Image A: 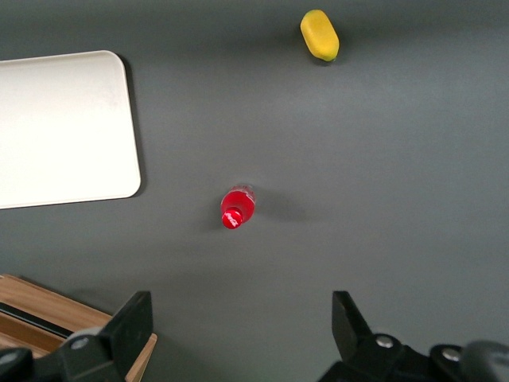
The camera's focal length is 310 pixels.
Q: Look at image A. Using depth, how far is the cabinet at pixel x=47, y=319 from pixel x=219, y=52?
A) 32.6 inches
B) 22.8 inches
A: B) 22.8 inches
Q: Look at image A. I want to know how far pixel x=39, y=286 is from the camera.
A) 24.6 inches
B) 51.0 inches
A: A) 24.6 inches
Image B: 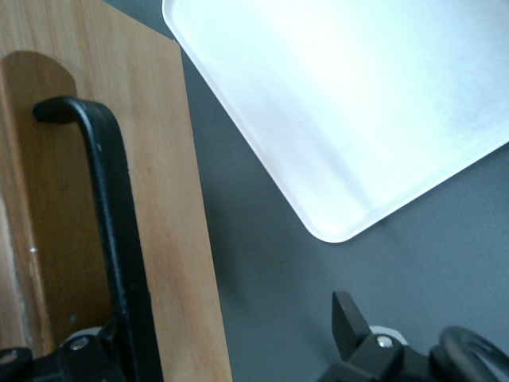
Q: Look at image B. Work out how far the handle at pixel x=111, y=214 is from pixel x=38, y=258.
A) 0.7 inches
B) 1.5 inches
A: B) 1.5 inches
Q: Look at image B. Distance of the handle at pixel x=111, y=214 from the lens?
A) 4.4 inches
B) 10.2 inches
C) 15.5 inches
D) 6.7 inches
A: A) 4.4 inches
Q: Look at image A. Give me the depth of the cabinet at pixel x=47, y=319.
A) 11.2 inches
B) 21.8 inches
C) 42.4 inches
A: B) 21.8 inches
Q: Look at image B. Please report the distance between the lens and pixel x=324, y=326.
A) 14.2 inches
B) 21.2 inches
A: A) 14.2 inches
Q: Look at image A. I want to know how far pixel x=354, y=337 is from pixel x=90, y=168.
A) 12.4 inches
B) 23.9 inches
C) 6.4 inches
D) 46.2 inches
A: B) 23.9 inches
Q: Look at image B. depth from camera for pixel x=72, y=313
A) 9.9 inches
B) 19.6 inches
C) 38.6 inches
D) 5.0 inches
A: D) 5.0 inches
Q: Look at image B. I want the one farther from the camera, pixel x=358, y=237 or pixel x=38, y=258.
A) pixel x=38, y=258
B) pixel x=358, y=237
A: B) pixel x=358, y=237
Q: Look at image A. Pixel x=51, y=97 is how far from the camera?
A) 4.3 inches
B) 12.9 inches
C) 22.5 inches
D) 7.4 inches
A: C) 22.5 inches
